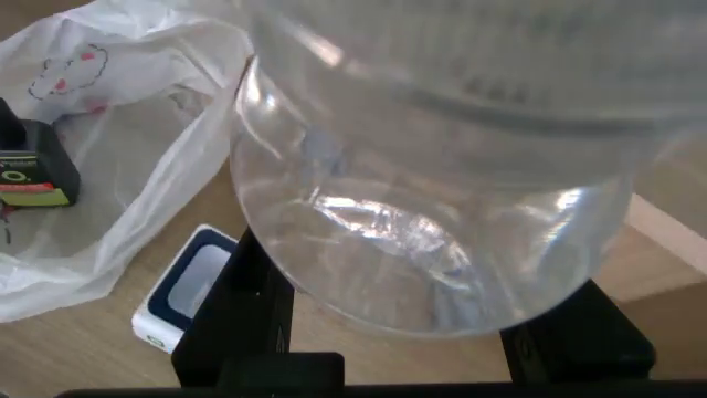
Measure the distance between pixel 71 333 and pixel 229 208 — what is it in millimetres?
193

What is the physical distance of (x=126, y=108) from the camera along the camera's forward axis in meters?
0.451

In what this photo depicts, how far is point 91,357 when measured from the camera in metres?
0.326

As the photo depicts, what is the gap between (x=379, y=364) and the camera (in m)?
0.419

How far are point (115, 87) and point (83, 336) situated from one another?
29.8 cm

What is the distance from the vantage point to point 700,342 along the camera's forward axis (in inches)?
17.65

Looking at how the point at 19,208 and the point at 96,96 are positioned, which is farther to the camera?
the point at 96,96

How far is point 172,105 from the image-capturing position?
1.538 feet

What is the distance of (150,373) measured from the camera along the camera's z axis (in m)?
0.336

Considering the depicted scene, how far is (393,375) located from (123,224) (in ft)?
1.094

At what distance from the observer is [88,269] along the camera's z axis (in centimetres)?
31.6

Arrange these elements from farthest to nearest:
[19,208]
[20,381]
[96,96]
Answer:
[96,96] > [19,208] > [20,381]

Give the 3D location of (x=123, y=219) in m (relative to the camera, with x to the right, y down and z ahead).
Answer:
(-0.217, 0.022, 0.336)

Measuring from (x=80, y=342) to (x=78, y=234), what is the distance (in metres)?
0.106

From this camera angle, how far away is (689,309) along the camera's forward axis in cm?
46.9

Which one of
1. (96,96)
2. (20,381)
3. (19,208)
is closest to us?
(20,381)

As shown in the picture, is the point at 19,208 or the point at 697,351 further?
the point at 697,351

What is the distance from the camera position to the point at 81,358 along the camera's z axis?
0.323 m

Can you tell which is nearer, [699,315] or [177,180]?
[177,180]

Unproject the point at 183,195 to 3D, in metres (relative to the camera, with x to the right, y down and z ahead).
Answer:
(-0.181, -0.001, 0.381)

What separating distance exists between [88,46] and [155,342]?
0.328 meters

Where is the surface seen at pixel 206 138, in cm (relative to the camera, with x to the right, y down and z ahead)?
(-15.3, -6.0, 37.1)

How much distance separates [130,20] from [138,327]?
0.305 m
